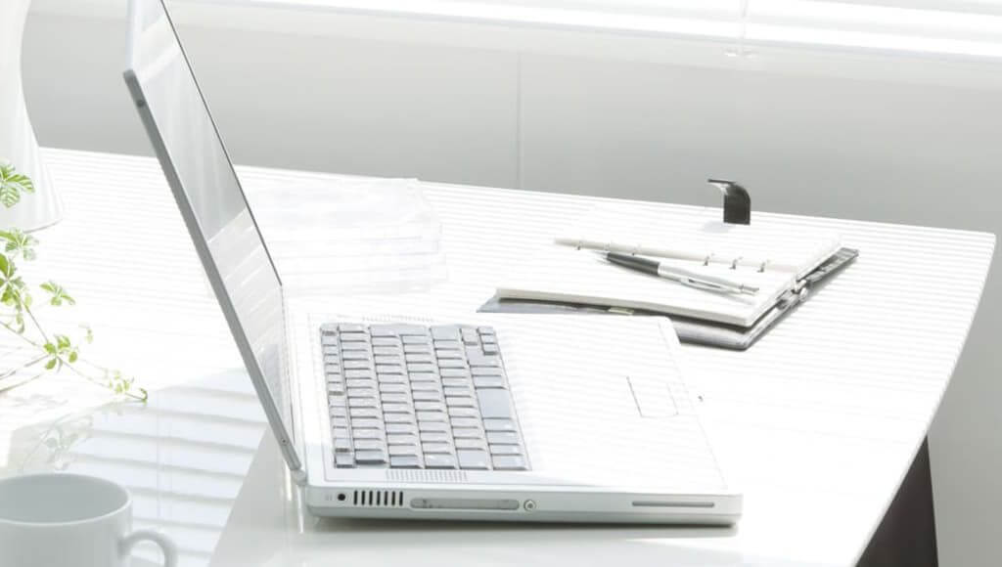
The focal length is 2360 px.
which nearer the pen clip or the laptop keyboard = The laptop keyboard.
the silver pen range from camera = 1.4 m.
